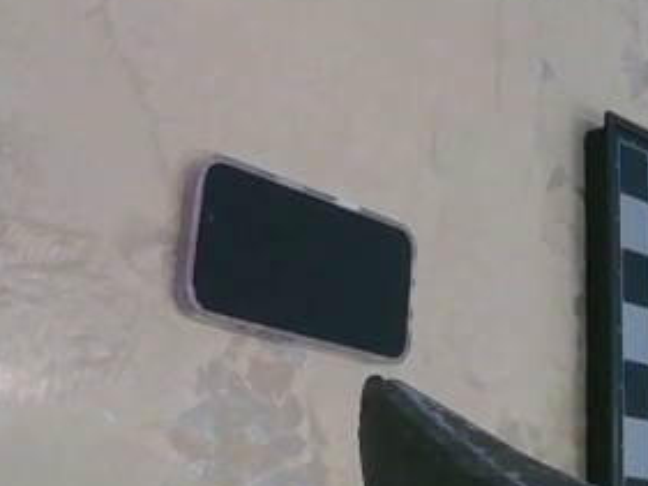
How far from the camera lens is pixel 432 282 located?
1.872 feet

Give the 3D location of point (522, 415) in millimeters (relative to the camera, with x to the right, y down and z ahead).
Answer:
(111, 101, 613)

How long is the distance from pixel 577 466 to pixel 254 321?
0.28m

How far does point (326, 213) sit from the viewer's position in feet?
1.65

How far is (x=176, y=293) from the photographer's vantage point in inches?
17.38

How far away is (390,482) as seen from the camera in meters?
0.14

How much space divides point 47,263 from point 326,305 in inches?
6.01

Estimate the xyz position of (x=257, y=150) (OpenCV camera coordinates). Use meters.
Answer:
(-0.034, -0.045, 0.488)

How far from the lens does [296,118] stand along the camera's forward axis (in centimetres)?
51.0

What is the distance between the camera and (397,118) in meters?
0.57

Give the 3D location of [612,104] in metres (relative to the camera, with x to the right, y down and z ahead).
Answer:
(0.192, -0.096, 0.734)

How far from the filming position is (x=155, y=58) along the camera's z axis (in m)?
0.45

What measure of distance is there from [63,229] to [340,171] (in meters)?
0.17

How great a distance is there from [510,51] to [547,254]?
0.13 meters

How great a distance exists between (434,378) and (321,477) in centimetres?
10.0

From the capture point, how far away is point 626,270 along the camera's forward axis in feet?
2.22

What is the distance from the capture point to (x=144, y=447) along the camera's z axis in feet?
1.38

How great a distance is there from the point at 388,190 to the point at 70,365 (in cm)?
22.2
